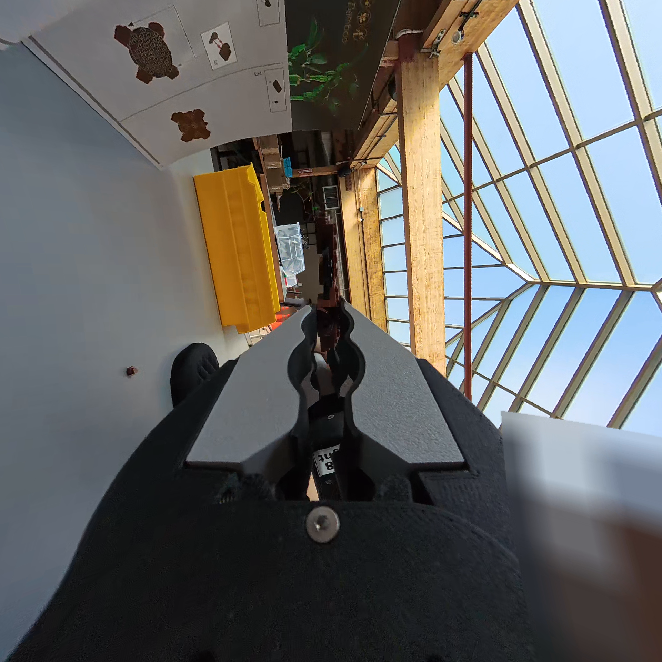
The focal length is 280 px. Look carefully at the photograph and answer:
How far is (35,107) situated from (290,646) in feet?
0.943

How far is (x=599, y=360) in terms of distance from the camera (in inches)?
182.15

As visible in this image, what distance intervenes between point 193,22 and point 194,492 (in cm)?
30.8

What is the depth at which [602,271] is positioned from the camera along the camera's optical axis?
4793 millimetres

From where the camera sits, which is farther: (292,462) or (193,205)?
(193,205)

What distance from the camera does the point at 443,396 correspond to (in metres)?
0.081

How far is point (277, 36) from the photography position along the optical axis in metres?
0.241

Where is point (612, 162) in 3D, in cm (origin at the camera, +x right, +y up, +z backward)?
(372.2, 222.5, -367.7)

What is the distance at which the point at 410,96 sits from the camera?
3.995m

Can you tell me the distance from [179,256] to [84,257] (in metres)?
0.180

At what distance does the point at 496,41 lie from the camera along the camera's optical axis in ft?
12.683

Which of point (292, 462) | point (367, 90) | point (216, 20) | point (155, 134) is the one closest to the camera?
point (292, 462)

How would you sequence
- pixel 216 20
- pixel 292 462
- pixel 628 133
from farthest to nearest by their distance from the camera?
pixel 628 133 → pixel 216 20 → pixel 292 462

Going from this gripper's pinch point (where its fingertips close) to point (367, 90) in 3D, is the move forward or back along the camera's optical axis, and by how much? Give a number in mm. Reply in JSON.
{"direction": "forward", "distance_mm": 161}

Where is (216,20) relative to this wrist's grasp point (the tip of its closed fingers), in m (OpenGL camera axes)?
(-0.086, 0.221, -0.058)

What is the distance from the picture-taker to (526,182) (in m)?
4.886

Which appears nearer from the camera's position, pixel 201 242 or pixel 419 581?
pixel 419 581

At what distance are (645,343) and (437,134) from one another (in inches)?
174.22

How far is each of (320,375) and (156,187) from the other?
298 mm

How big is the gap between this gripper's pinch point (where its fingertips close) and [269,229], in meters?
1.627

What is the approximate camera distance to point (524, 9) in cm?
333.4

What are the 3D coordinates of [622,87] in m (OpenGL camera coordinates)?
(3.296, 2.754, -3.140)

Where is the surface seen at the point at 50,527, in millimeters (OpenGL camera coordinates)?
(-146, -102, -145)

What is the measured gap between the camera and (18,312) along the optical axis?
0.144 metres

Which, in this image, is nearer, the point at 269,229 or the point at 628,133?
the point at 269,229

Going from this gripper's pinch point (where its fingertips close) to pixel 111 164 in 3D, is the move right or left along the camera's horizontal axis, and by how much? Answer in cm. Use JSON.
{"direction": "left", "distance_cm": 19.3}

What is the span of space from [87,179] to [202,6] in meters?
0.150
